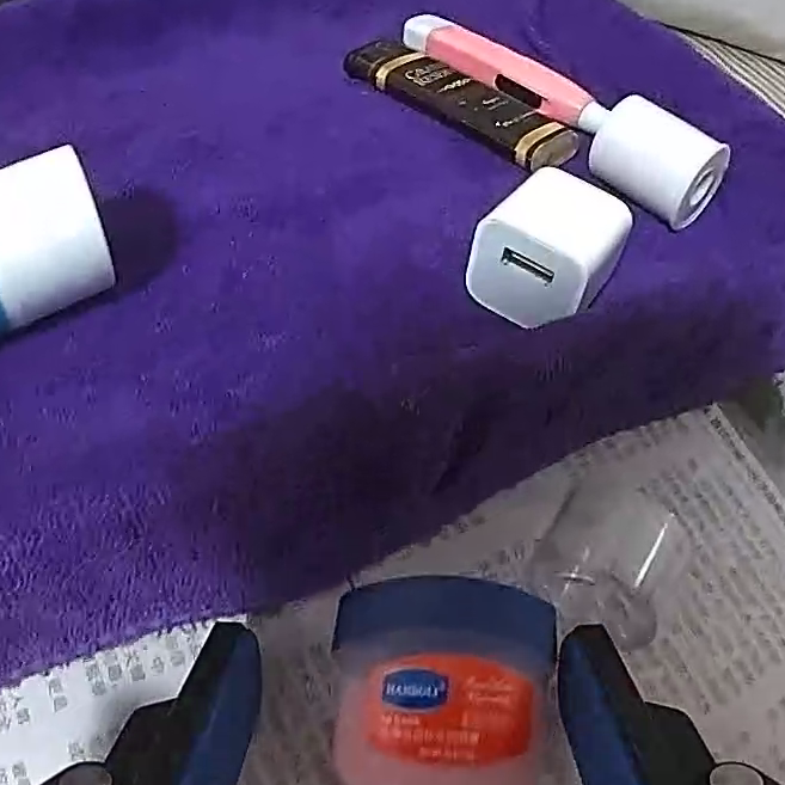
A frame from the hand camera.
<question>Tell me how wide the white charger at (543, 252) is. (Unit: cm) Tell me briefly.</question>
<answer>Best guess: 2.9 cm.</answer>
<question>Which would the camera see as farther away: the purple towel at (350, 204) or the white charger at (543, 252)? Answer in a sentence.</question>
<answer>That's the purple towel.</answer>
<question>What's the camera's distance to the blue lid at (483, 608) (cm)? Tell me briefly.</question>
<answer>Depth: 11.1 cm.</answer>
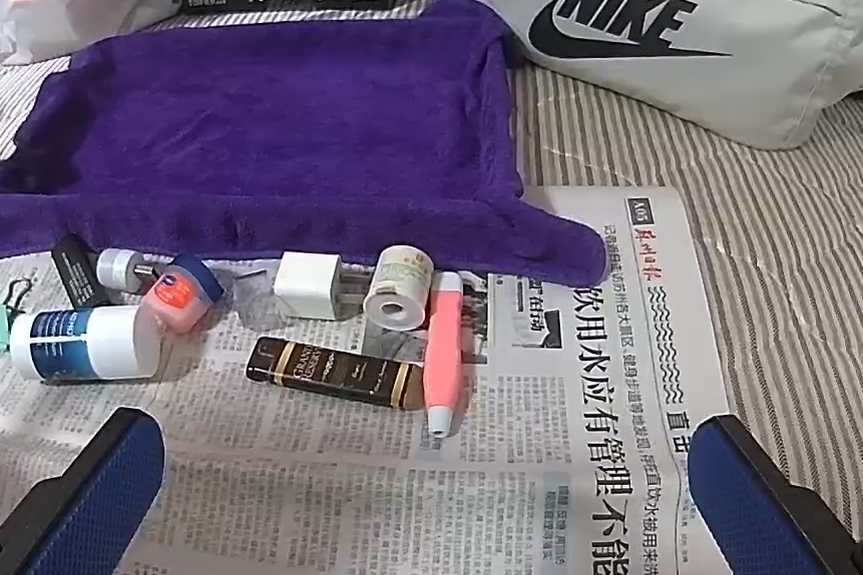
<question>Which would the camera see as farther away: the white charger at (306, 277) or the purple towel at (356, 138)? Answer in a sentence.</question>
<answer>That's the purple towel.</answer>
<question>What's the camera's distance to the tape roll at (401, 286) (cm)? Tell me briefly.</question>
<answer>Depth: 28.6 cm.</answer>
